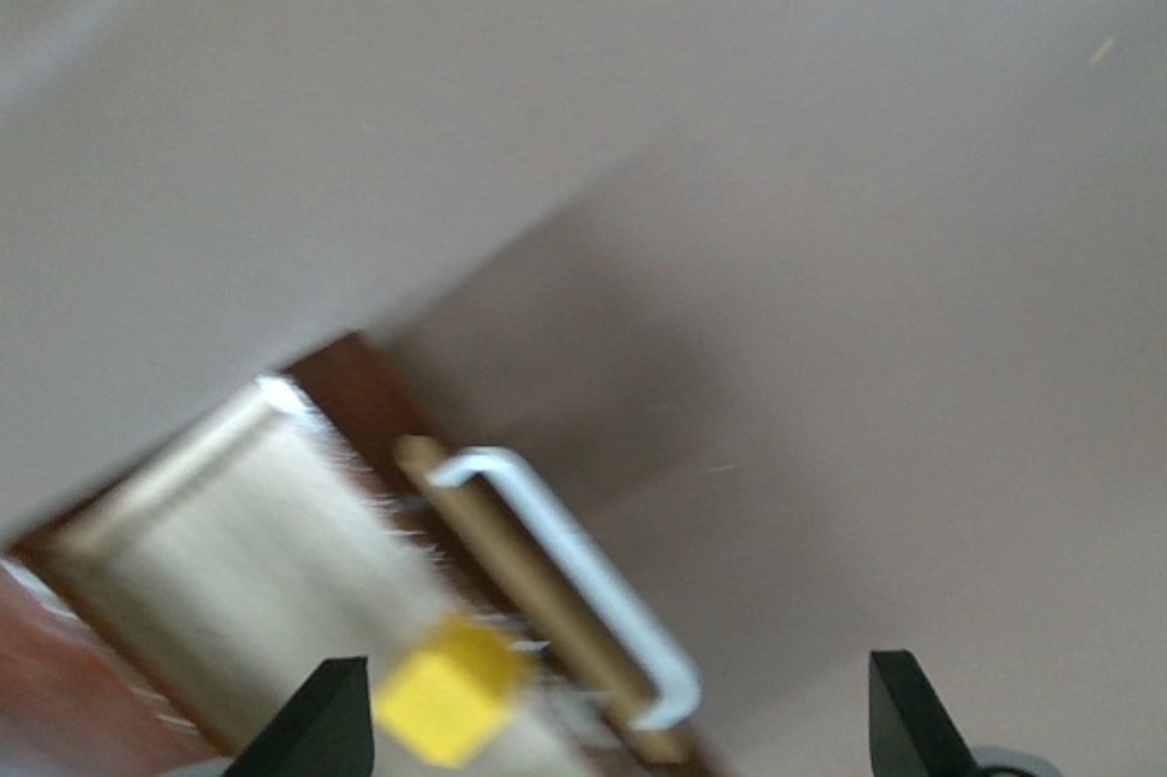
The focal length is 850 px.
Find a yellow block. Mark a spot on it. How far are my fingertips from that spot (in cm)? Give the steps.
Where the fingertips would meet: at (621, 670), depth ≈ 16.4 cm
Yellow block: at (445, 699), depth ≈ 39.6 cm
Ahead = object depth - fingertip depth = 39.6 - 16.4 = 23.2 cm
Right of the fingertips ≈ -9.8 cm
Down from the fingertips ≈ 9.9 cm
Distance = √(ahead² + right² + down²) = √(23.2² + (-9.8)² + 9.9²) = 27.1 cm
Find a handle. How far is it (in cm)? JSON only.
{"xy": [616, 605], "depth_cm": 40.1}
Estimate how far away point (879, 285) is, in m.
0.487
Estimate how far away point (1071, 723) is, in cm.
56.3
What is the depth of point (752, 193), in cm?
47.8
